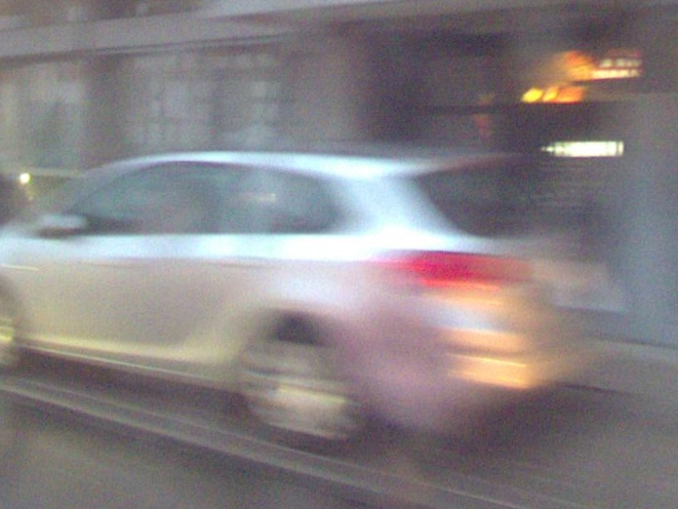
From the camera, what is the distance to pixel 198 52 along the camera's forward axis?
10.0 meters

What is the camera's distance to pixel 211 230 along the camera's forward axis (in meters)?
5.56

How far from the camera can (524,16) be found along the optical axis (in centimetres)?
779

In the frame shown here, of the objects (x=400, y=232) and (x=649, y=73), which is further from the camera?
(x=649, y=73)

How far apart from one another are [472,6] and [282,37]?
6.22ft

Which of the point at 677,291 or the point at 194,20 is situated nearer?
the point at 677,291

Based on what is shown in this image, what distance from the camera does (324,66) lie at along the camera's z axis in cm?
906

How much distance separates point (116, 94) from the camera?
1096cm

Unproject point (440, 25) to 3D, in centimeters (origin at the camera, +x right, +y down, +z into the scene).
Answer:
(82, -181, 826)

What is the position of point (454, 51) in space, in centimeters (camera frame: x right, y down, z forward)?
(101, -173, 898)

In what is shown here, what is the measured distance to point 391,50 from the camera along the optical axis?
30.3 feet

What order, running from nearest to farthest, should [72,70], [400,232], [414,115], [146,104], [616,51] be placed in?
[400,232] < [616,51] < [414,115] < [146,104] < [72,70]

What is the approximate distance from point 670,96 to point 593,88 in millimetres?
1129

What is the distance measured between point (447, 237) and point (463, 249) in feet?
0.34

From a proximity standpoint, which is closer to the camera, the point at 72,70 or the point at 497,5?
the point at 497,5

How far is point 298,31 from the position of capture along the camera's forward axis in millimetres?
8930

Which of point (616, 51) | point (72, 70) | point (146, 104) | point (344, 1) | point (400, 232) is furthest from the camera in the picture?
point (72, 70)

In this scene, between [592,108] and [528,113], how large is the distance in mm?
590

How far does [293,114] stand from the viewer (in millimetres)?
9063

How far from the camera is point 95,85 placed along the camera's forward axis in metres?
10.7

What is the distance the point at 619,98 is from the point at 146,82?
5.21 metres

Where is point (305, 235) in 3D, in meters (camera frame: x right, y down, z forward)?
(-0.18, -0.10, 5.21)

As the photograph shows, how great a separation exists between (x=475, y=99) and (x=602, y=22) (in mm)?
1348
